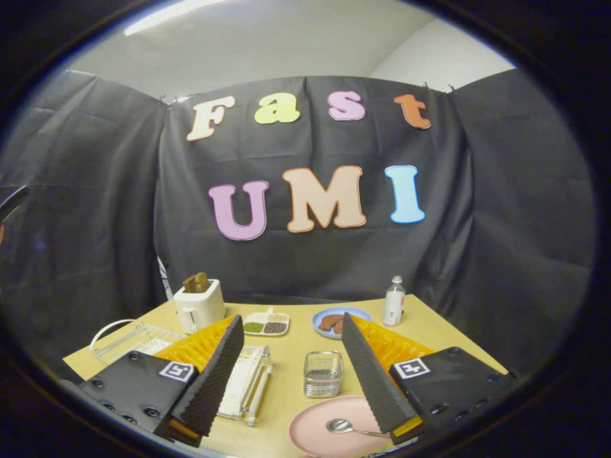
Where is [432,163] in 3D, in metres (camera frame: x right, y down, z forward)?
(0.669, -0.402, 0.900)

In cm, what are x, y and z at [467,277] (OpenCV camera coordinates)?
(87.2, 28.3, 83.6)

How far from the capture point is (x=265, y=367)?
0.40 m

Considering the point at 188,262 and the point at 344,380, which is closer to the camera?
the point at 344,380

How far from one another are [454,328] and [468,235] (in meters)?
0.63

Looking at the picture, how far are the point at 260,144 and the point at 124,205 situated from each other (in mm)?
822

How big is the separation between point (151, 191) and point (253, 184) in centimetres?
62.8

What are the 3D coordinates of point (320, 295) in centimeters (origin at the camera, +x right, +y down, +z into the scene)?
(7.5, 36.7, 96.0)

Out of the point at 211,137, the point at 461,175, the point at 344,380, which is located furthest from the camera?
the point at 211,137

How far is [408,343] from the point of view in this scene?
3.41 inches

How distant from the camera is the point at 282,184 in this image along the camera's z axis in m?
0.96

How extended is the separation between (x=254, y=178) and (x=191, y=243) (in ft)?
1.70

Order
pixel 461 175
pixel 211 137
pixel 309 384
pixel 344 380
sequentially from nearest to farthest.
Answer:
pixel 309 384
pixel 344 380
pixel 461 175
pixel 211 137

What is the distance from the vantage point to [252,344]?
53.5 centimetres

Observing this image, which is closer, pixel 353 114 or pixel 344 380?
pixel 344 380

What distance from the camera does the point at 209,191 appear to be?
3.219 ft

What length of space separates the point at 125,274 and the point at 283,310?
85.1 cm

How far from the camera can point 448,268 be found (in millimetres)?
875

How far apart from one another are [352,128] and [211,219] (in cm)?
90.1

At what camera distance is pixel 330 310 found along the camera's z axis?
70.9 cm

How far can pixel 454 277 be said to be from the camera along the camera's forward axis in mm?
864

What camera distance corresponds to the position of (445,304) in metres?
0.89

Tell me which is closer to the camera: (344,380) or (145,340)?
(344,380)
